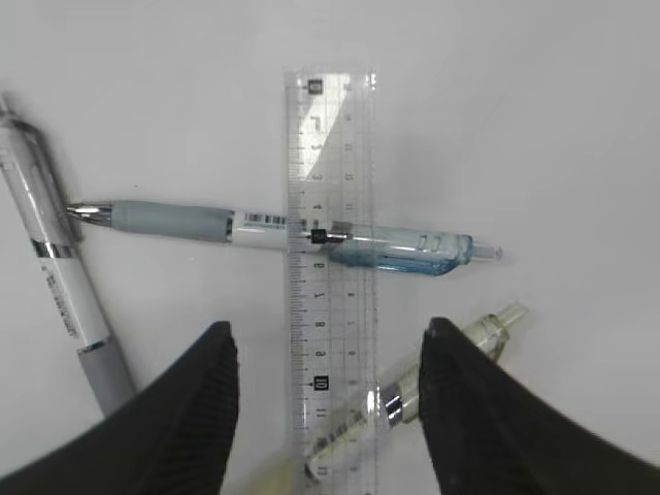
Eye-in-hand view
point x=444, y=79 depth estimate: 18.2 centimetres
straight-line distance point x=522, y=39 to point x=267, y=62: 9.1 centimetres
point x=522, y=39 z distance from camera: 18.2 centimetres
